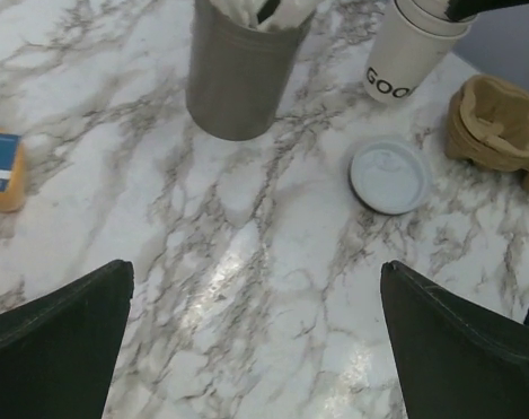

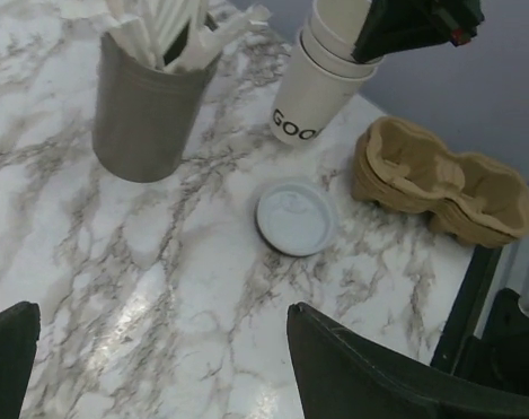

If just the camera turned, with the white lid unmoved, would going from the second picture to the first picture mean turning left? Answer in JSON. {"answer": "yes"}
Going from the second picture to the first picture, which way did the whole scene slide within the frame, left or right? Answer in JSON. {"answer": "right"}
